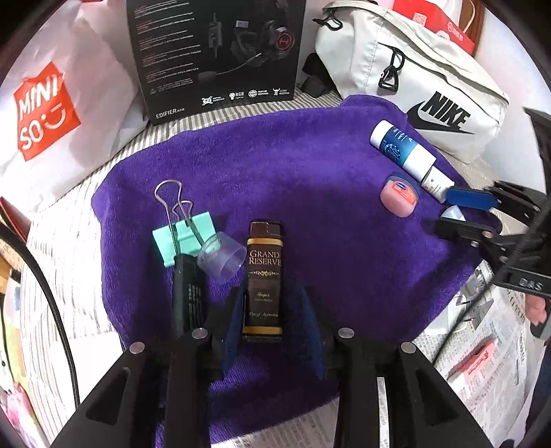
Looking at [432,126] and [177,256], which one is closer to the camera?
[177,256]

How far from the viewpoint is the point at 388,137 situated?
0.602 ft

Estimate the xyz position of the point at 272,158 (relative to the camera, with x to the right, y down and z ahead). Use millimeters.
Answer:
(0, -75, 186)

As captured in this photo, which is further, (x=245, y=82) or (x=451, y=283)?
(x=245, y=82)

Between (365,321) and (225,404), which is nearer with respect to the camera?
(225,404)

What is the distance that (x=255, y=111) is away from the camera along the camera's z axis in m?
0.244

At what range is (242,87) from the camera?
0.743 feet

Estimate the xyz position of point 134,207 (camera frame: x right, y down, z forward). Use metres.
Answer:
(-0.105, -0.024, 0.136)

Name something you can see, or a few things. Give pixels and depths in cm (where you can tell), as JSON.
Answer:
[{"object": "black Edifier box", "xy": [217, 52]}, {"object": "white Nike bag", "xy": [417, 79]}, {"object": "blue-white bottle", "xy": [401, 148], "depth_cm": 17.8}, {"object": "black comb-like bar", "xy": [188, 300], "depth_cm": 10.7}, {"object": "clear cap", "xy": [222, 257]}, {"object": "purple towel", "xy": [293, 179], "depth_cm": 17.5}]

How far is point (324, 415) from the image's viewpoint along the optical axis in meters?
0.095

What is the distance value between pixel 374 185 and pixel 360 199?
28 mm

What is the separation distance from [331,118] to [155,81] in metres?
0.213

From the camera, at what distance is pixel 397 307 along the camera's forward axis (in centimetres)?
12.6

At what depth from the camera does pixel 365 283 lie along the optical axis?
0.134 meters

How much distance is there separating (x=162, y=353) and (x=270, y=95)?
314 mm

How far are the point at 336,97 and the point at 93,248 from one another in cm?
39.9

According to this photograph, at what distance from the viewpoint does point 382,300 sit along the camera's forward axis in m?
0.129

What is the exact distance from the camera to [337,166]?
0.189 metres
